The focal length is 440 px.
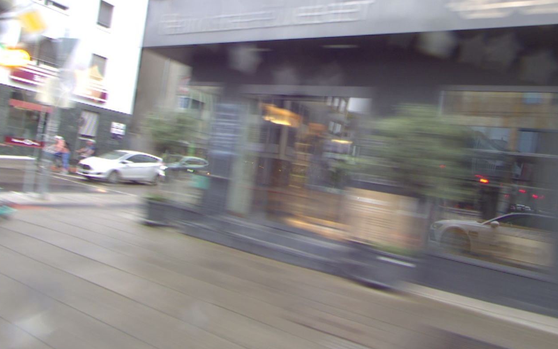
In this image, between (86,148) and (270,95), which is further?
(86,148)

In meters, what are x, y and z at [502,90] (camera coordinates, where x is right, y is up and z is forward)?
(3.00, 1.09, 5.82)

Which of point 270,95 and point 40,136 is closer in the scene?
point 270,95

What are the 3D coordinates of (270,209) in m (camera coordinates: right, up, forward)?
(-0.22, -0.88, 11.40)

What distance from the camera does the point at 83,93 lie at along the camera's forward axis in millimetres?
26202

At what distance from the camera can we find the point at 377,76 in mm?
6871

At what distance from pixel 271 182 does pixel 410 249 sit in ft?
19.1

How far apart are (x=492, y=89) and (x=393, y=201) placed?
6.63 ft

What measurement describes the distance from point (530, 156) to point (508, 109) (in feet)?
3.31

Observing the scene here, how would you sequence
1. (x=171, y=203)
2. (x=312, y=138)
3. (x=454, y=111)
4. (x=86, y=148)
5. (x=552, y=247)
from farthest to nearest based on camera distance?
(x=86, y=148) > (x=312, y=138) > (x=171, y=203) > (x=454, y=111) > (x=552, y=247)

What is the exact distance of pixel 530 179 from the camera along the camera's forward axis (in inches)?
327

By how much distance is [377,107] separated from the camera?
6824mm

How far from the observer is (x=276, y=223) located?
347 inches

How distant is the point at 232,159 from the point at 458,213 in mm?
4216

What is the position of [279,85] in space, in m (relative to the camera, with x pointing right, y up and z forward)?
(0.01, 1.57, 7.94)

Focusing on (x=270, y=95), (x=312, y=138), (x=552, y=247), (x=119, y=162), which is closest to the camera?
(x=552, y=247)

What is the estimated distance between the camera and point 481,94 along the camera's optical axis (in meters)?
6.12

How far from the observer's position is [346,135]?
15841 millimetres

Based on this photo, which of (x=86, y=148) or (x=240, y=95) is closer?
(x=240, y=95)

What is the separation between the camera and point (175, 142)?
795 cm

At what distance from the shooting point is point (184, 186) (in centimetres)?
948

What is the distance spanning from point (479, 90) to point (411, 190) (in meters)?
1.62

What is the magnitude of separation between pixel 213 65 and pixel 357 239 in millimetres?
4551
